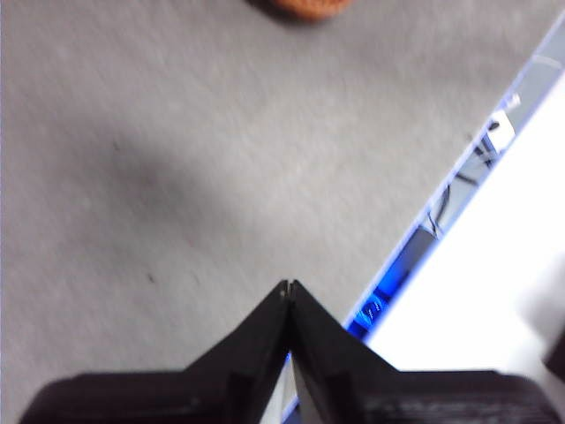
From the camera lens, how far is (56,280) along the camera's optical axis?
331mm

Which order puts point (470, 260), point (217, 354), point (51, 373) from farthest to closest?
point (470, 260)
point (51, 373)
point (217, 354)

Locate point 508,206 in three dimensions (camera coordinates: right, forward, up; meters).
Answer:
(0.208, 0.382, 0.006)

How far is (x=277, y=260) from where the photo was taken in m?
0.346

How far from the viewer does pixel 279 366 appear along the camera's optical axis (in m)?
0.106

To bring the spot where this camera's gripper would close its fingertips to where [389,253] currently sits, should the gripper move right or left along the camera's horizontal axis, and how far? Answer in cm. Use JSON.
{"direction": "right", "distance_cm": 8.9}

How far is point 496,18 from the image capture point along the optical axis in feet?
1.360

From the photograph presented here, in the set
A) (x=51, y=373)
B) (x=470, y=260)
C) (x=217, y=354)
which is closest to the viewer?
(x=217, y=354)

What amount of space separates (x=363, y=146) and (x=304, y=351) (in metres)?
0.303

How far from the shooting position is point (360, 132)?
14.86 inches

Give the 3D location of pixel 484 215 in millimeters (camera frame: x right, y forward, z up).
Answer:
(184, 379, -3)

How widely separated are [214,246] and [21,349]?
6.69 inches

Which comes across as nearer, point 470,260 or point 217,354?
point 217,354

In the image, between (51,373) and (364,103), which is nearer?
(51,373)

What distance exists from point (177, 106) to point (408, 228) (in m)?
0.239

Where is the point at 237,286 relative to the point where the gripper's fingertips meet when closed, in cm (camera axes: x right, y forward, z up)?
(-4.3, 20.7, -3.6)

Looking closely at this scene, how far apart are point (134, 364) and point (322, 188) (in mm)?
214

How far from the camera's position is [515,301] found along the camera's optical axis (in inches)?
14.27

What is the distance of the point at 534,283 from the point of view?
367 millimetres

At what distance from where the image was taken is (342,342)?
0.293 ft

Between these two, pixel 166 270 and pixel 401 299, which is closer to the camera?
pixel 166 270

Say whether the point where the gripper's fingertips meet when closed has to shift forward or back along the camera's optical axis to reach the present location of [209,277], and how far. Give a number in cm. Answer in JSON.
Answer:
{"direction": "forward", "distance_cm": 20.7}

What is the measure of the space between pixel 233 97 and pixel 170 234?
14.0cm

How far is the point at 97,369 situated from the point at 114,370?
13mm

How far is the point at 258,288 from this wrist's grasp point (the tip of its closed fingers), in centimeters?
21.2

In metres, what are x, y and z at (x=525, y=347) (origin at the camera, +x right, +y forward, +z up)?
(0.209, 0.356, -0.119)

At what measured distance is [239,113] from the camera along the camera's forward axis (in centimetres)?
37.4
